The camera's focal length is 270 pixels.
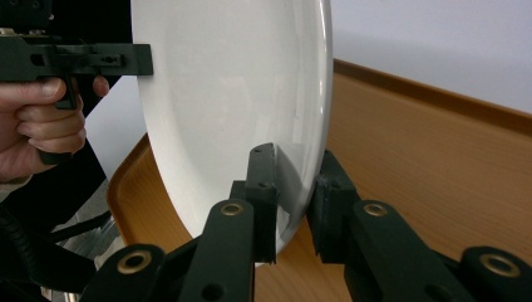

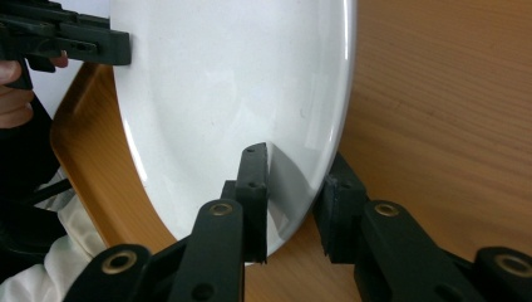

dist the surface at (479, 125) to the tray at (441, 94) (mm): 20
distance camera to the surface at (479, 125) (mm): 114
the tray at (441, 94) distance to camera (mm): 124
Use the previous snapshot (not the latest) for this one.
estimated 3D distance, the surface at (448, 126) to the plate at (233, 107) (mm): 148
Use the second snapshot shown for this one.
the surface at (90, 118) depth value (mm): 263
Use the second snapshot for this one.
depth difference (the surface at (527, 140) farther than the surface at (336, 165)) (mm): 20
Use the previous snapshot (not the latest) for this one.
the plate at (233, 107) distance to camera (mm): 153
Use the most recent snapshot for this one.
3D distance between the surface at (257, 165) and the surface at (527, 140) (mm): 107
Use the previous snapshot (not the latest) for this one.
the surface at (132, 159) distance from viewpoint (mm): 352
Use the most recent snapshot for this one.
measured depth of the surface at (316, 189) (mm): 81
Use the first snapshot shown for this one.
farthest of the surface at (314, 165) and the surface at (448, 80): surface at (448, 80)
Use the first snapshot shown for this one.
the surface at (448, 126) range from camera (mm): 186
